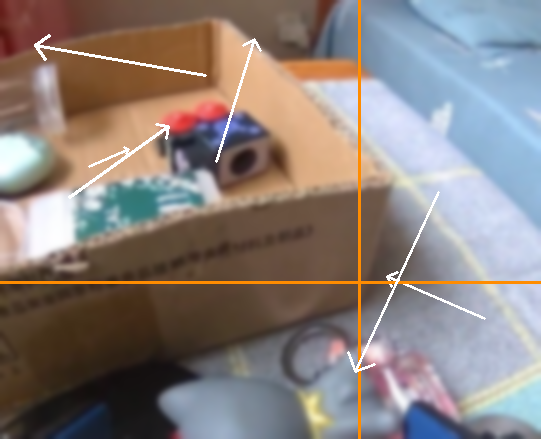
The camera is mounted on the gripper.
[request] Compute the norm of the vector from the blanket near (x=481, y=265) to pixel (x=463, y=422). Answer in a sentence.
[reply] It's about 106mm.
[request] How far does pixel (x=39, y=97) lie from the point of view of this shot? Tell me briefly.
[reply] 284mm.
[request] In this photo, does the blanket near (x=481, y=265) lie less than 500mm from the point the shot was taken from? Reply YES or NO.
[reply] YES.
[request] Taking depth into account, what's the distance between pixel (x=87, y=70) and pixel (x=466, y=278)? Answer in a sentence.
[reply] It comes to 305mm.
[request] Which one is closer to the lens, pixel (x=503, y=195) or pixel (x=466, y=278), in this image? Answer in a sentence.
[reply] I'd say pixel (x=466, y=278).
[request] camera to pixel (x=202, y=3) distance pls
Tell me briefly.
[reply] 1265mm or so.
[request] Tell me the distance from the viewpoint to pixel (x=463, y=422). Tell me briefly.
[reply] 176mm.
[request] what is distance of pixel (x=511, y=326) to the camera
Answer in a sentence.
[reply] Pixel (x=511, y=326) sits about 218mm away.
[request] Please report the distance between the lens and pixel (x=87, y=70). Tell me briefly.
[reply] Somewhere near 328mm.
